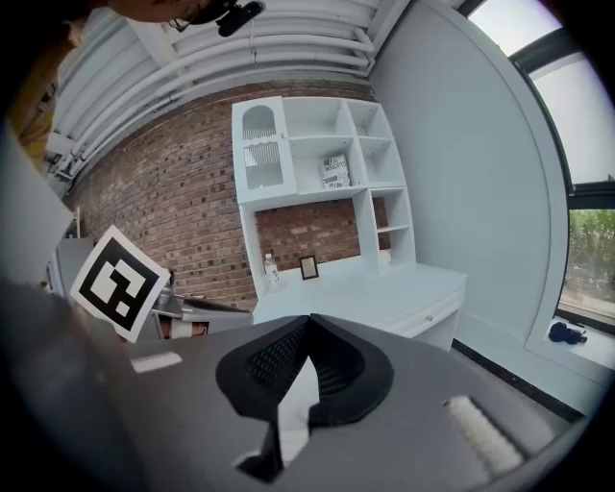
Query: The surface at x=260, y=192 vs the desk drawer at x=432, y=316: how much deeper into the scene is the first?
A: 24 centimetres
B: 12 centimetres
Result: A: 24 centimetres
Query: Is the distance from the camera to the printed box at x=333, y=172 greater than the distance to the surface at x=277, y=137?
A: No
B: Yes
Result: B: Yes
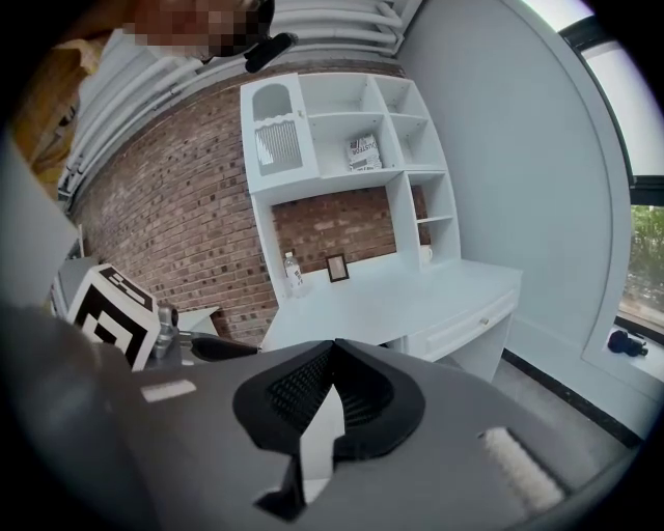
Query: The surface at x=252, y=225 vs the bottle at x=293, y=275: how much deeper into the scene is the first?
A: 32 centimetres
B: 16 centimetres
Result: B: 16 centimetres
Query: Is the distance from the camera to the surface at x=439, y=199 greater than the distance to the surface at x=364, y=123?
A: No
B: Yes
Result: B: Yes
